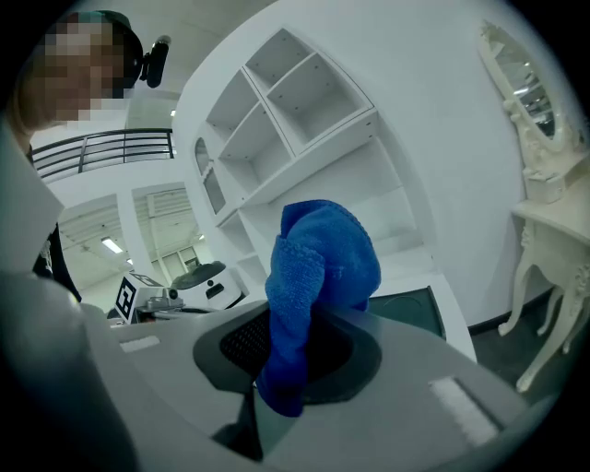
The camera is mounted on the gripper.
<question>For the log: distance between point [230, 124] and the cloth @ [318, 267]? No need to be exact.</question>
<answer>1121 mm</answer>
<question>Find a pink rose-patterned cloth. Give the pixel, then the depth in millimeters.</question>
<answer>pink rose-patterned cloth not found</answer>
<question>I'd like to know the distance between point [310, 319] and point [399, 298]. No need to be exact.</question>
<answer>298 mm</answer>
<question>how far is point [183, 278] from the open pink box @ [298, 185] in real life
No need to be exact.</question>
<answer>not found</answer>
<question>Need depth of point [234, 204] from the camera. No need to be exact.</question>
<answer>684 mm</answer>
